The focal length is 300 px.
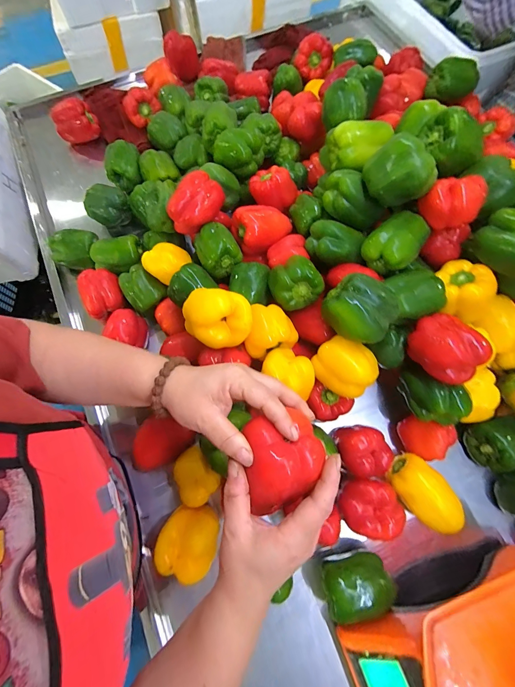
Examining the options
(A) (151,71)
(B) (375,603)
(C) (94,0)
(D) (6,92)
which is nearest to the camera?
(B) (375,603)

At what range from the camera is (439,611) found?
1.201ft

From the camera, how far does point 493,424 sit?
0.494m

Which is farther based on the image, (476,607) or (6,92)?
(6,92)

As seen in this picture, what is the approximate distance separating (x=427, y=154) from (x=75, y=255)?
1.986 ft

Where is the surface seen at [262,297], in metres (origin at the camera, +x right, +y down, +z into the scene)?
(0.007, -0.074, 0.475)

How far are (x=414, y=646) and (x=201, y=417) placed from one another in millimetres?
384

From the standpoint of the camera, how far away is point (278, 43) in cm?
77.8

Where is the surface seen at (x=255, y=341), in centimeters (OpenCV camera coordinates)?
(-0.4, -0.4, 42.7)

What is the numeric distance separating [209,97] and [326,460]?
0.816 m

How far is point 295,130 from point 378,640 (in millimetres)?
834

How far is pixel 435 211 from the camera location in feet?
1.397

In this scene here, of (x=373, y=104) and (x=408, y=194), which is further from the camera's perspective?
(x=373, y=104)

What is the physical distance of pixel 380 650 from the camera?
15.82 inches

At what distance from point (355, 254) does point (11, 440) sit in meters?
0.467

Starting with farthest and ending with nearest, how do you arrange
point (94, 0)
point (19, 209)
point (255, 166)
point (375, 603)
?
point (94, 0) > point (19, 209) > point (255, 166) > point (375, 603)

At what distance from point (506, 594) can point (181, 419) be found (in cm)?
42.7

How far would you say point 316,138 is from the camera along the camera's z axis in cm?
61.5

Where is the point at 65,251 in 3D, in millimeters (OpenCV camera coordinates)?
(-373, -179, 574)

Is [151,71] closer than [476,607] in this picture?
No

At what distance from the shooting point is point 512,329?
469 mm

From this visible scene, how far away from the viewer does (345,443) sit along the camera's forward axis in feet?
1.493

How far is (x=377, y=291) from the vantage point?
0.390 meters
